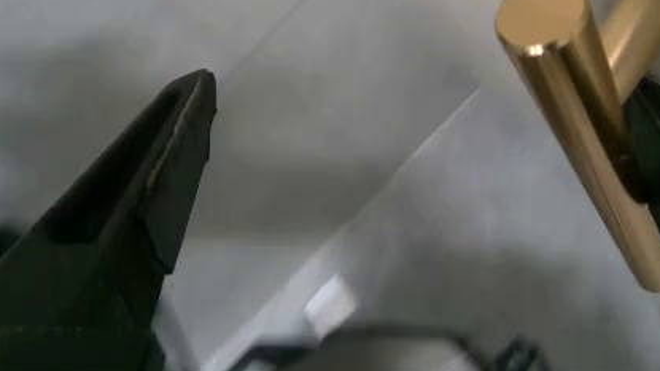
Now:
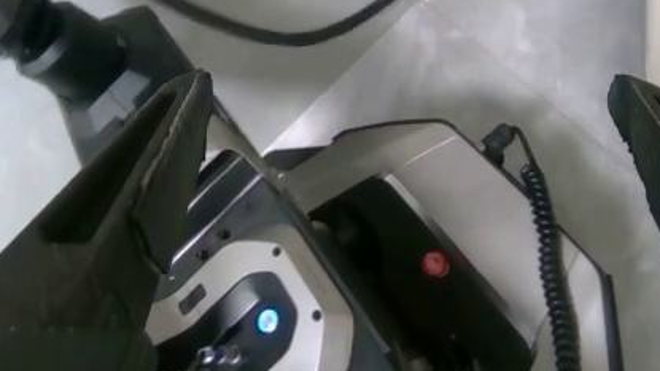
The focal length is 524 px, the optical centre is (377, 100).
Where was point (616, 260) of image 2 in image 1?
out of view
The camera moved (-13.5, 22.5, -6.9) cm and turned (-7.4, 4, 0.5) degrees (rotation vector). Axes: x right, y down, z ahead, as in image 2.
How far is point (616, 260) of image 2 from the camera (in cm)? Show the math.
In image 1: out of view, so can't triangulate
Estimated depth: about 72.2 cm
